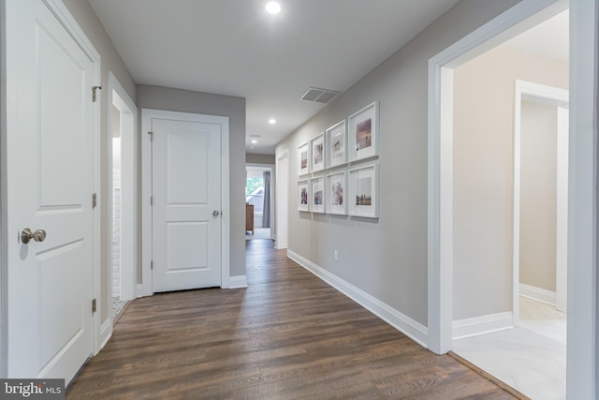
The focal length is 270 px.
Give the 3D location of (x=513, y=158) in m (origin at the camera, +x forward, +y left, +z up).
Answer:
(2.27, -1.80, 0.35)

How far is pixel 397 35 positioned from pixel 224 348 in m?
2.71

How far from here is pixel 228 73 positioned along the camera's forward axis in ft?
9.02

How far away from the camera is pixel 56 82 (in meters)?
1.38

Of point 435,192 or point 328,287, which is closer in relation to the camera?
point 435,192

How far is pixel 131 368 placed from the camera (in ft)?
5.57

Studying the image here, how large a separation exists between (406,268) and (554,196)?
6.62ft

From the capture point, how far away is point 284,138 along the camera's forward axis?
5461 mm

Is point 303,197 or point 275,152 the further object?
point 275,152

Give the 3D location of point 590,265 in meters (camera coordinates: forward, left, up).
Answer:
(1.11, -1.20, -0.27)

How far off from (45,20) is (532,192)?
4.25 meters

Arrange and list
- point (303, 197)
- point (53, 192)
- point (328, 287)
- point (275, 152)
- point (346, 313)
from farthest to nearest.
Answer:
1. point (275, 152)
2. point (303, 197)
3. point (328, 287)
4. point (346, 313)
5. point (53, 192)

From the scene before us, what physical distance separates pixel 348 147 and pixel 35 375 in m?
2.89

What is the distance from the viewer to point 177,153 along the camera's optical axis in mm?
3139

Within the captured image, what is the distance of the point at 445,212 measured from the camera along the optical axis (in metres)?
1.89

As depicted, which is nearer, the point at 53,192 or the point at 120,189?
the point at 53,192

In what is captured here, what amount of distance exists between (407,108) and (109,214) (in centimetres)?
253

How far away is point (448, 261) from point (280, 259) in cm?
341

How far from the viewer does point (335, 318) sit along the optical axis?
245 centimetres

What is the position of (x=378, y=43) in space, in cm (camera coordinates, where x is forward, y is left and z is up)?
(222, -66, 129)

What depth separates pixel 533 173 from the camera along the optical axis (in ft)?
9.78

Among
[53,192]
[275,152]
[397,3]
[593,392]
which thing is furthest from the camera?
[275,152]

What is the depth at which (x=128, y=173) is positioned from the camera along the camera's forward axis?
291cm
